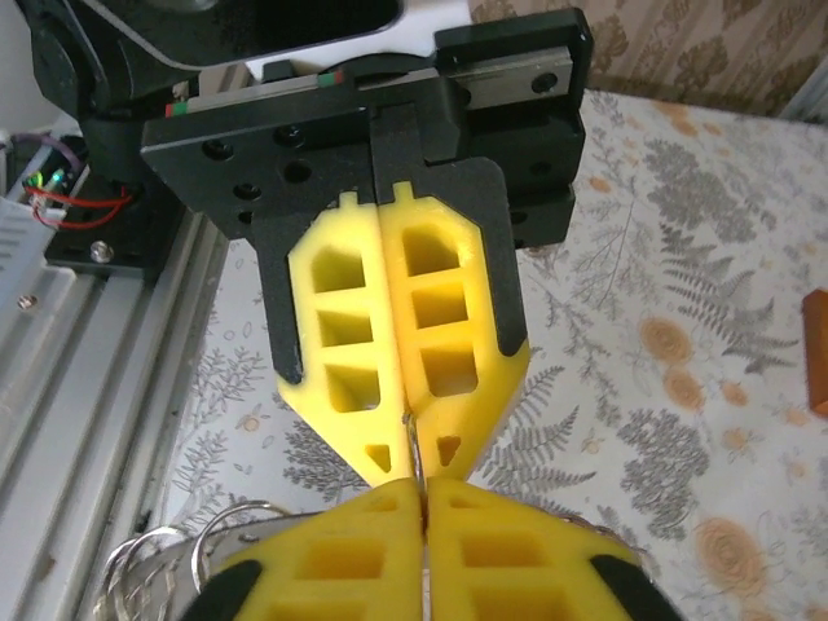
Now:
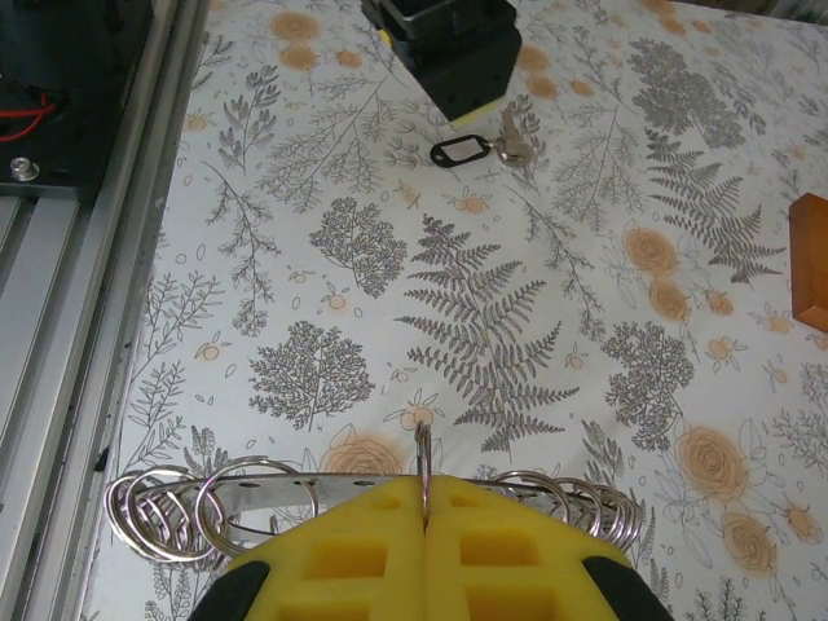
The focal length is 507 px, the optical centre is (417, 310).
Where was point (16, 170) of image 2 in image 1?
[95, 252]
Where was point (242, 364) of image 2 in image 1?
[279, 436]
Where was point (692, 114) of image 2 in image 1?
[705, 210]
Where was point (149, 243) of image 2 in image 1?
[200, 318]
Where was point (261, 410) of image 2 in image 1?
[294, 481]
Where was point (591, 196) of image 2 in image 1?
[608, 286]
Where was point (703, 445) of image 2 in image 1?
[719, 537]
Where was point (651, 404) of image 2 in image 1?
[666, 492]
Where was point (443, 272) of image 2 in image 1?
hidden
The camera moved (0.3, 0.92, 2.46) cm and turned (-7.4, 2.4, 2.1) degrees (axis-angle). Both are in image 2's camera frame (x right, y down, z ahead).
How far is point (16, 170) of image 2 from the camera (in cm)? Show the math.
Match in image 1: (95, 252)
Lens distortion: small
With the camera's turn undone = (95, 252) rotated by (7.4, -2.4, -2.1) degrees = (53, 195)
Disparity in x = 53 - 16 = 37 px
Pixels from centre = 53 - 417 = -364 px
Depth = (focal length · move right - pixels from centre · move ahead) / disparity = (507 · 0.3 - (-364) · 2.46) / 37 = (152.1 - (-895.44)) / 37 = 1047.54 / 37 = 28.3 cm
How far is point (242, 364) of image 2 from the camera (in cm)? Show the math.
Match in image 1: (279, 436)
Lens distortion: small
With the camera's turn undone = (279, 436) rotated by (7.4, -2.4, -2.1) degrees = (263, 375)
Disparity in x = 263 - 242 = 21 px
Pixels from centre = 263 - 417 = -154 px
Depth = (focal length · move right - pixels from centre · move ahead) / disparity = (507 · 0.3 - (-154) · 2.46) / 21 = (152.1 - (-378.84)) / 21 = 530.94 / 21 = 25.3 cm
